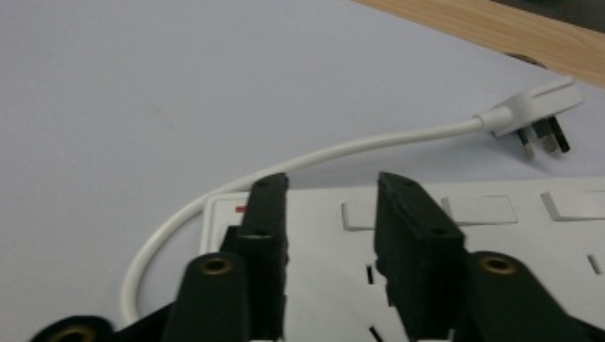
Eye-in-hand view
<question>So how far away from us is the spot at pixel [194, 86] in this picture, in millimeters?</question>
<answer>259</answer>
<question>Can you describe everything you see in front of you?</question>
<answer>My two black gripper fingers reach over a white power strip with a row of switches, lying on a pale, plain surface. Its white cord curves around from the left and ends in a plug with metal and black prongs on the right. A band of light wood shows in the top right corner.</answer>
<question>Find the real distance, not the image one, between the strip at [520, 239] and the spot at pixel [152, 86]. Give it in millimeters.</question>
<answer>236</answer>
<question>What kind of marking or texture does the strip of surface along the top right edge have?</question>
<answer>It has a light brown wood-grain look.</answer>
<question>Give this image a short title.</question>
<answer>Gripper over a white power strip</answer>
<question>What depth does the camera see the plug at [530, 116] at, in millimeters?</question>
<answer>191</answer>
